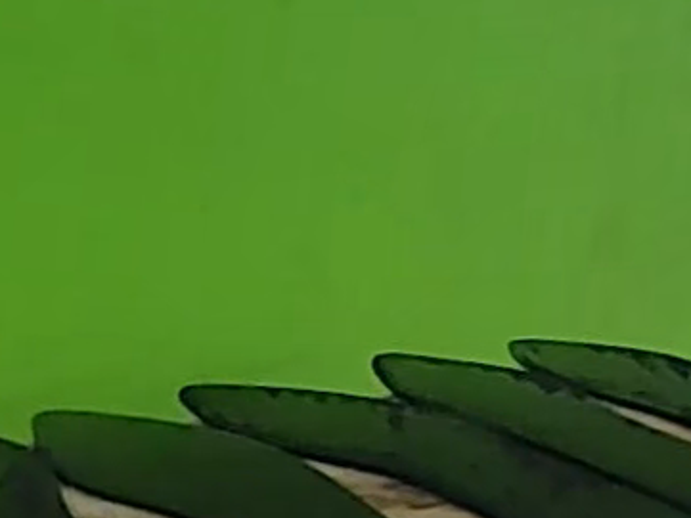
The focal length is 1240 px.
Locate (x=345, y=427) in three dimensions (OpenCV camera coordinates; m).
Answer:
(0.000, 0.063, 0.460)

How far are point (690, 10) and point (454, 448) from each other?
436mm

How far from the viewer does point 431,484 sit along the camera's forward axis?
406mm

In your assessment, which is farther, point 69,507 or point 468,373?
point 468,373

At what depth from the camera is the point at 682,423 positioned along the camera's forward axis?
0.482 m

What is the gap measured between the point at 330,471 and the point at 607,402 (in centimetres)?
14.6

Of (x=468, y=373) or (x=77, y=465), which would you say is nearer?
(x=77, y=465)

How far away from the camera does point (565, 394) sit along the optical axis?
0.518 meters

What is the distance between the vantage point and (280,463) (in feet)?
1.375

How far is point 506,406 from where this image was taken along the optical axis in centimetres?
51.6

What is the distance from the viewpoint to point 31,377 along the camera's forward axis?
24.76 inches

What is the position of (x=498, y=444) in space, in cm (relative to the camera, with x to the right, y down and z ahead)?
(5.5, 6.7, 44.6)

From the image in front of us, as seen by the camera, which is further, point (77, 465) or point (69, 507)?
point (77, 465)

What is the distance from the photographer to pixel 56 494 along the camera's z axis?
1.247 feet

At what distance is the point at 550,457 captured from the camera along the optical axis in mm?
433

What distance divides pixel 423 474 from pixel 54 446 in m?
0.129

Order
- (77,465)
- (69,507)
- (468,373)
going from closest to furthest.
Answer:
1. (69,507)
2. (77,465)
3. (468,373)

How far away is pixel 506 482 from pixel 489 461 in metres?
0.020

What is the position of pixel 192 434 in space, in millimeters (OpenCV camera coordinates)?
(-55, 64, 444)

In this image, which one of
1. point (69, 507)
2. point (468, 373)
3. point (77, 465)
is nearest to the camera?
point (69, 507)

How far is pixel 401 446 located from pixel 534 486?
0.055 metres

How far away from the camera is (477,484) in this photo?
0.407 meters

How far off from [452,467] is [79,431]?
0.453ft
